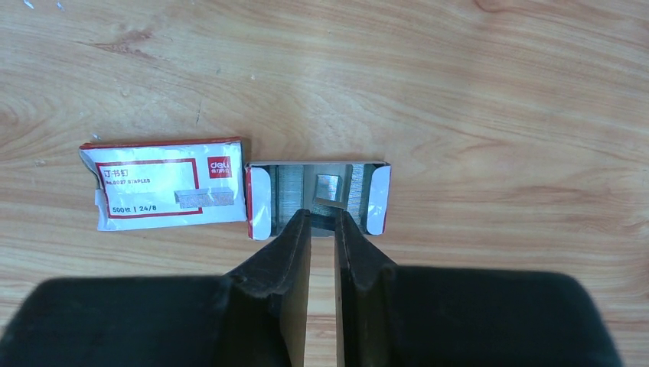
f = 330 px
1. How far away does the white-and-red box at column 170, row 183 sit from the point where this was shot? Report lengths in centimeters.
around 14.6 cm
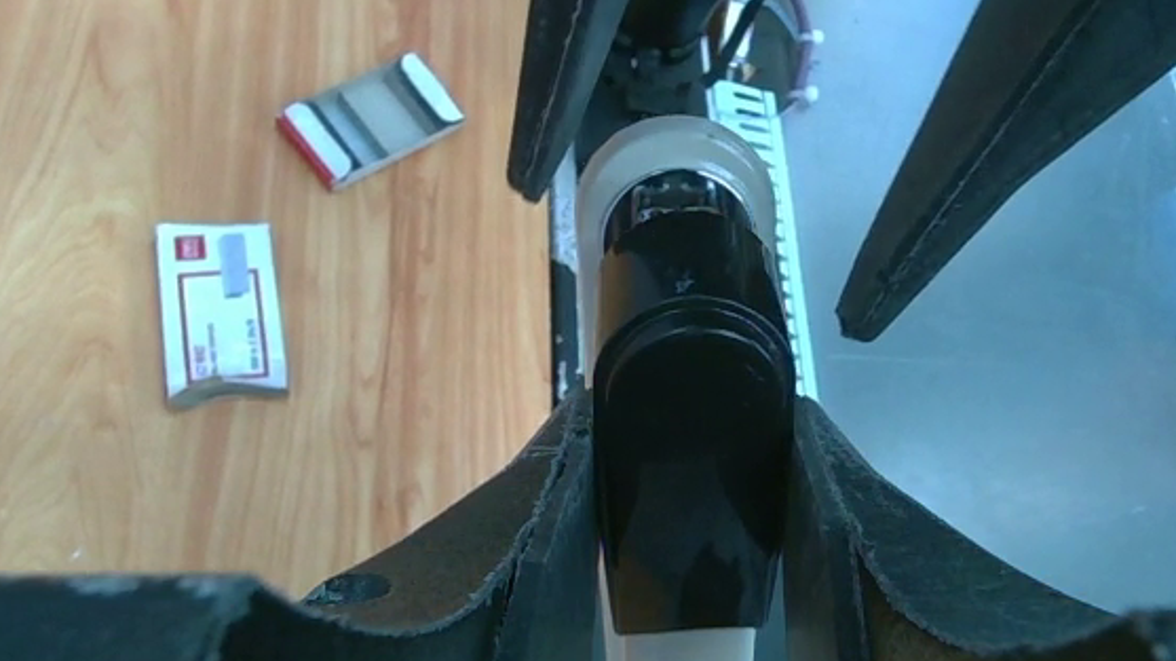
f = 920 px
2. How far away does the white-and-red box at column 216, row 258 sit from the point where this was shot? Report lengths in centimeters.
around 33.6 cm
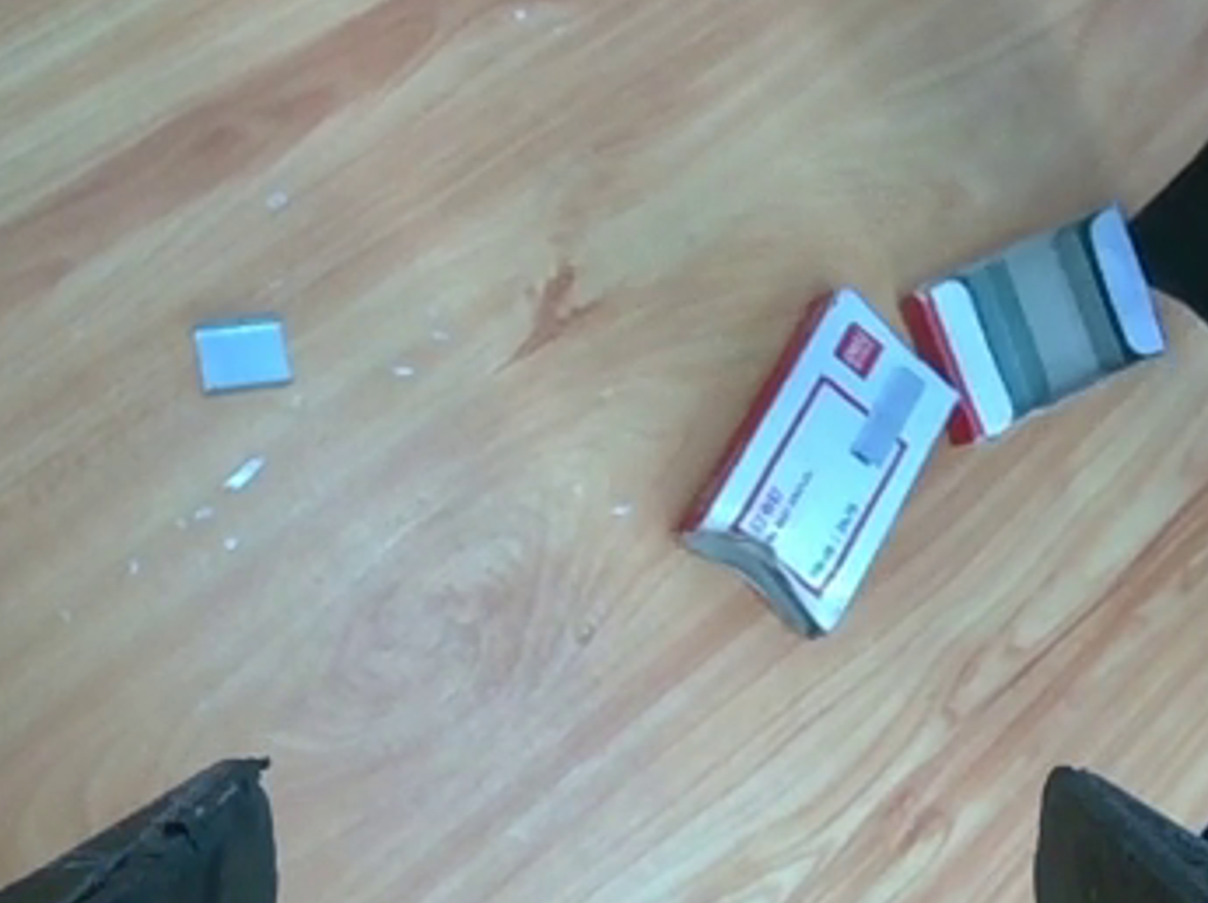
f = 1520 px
3. How far away does the white-and-red box at column 817, row 474 sit from the point where this was shot? Report lengths in centimeters.
around 33.0 cm
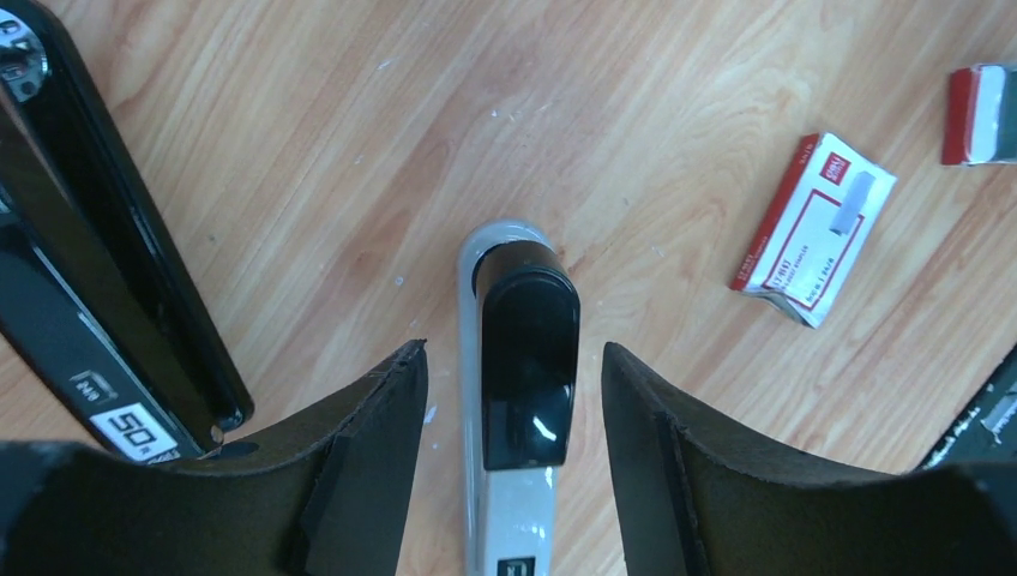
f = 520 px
4. How far away does the white-and-red box at column 835, row 189 sit from the point where this was shot? Report lengths in centimeters.
around 19.9 cm
